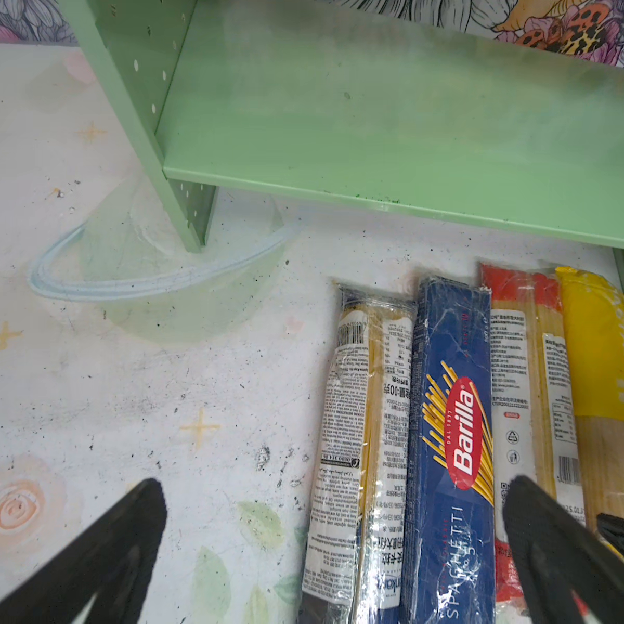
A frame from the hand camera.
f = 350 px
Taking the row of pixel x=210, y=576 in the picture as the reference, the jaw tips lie above it.
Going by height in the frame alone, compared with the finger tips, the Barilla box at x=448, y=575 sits lower.
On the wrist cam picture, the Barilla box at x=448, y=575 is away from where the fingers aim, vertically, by 19.8 centimeters down.
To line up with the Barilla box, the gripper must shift right.
